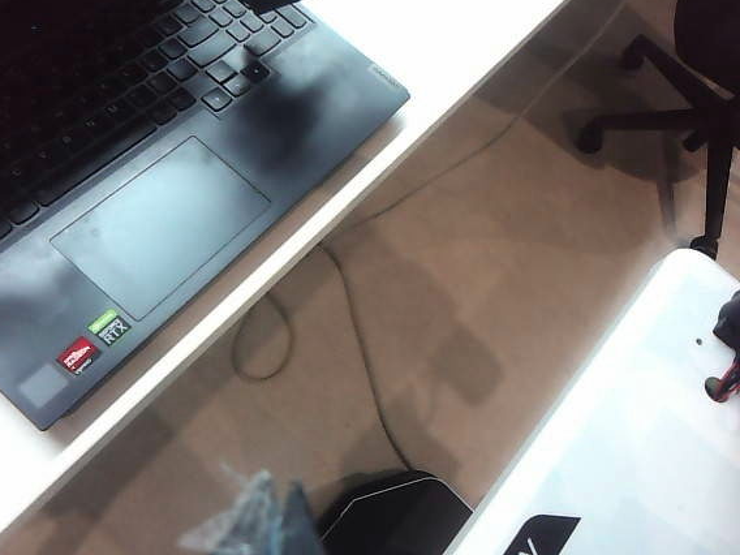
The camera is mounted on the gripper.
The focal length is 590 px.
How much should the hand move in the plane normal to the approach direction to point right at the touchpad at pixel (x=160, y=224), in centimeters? 10.6 centimeters left, 8.4 centimeters down
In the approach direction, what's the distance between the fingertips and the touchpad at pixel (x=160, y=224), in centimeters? 28.3 centimeters
